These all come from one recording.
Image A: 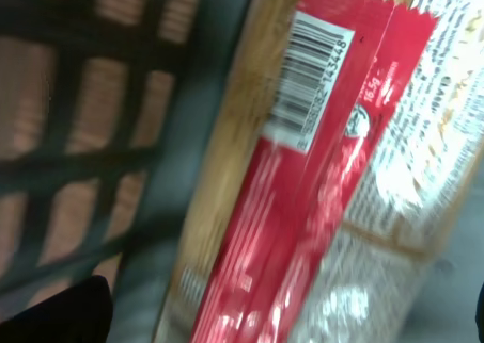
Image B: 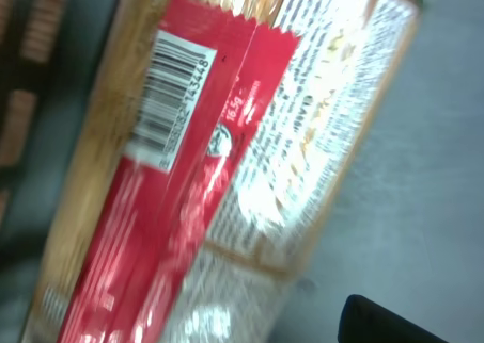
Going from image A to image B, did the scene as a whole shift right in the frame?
no
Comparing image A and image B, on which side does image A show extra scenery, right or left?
left
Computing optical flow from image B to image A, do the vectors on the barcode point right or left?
right
